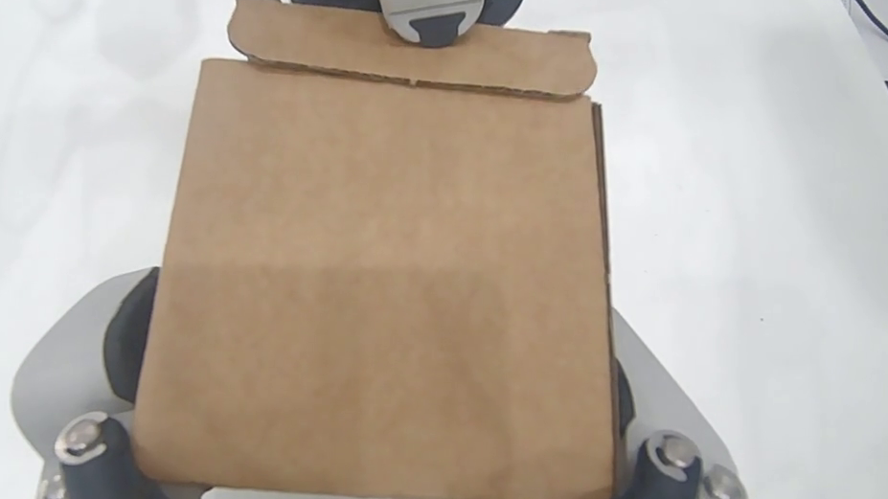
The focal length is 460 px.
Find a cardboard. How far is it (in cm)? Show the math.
Pixel: (380, 307)
Edge pixels: (370, 495), (408, 45)
Span in pixels = √((408 - 370)² + (495 - 45)²) = 452 px
True span ≈ 9.1 cm
Depth = focal length × true span / span in pixels = 460 × 9.1 / 452 = 9.3 cm
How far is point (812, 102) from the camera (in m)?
0.204
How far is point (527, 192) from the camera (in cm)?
9.6
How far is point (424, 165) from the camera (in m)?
0.095
